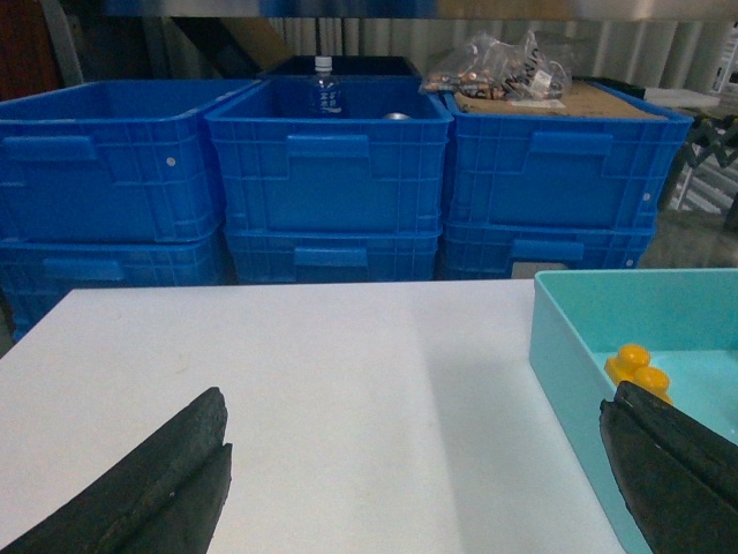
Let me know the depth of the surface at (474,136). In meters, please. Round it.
0.63
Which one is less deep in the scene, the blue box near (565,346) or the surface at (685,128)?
blue box near (565,346)
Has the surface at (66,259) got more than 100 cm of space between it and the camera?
Nope.
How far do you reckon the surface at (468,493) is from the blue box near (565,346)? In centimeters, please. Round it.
14
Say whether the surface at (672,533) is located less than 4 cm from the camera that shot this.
Nope.
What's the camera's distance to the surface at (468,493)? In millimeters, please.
357
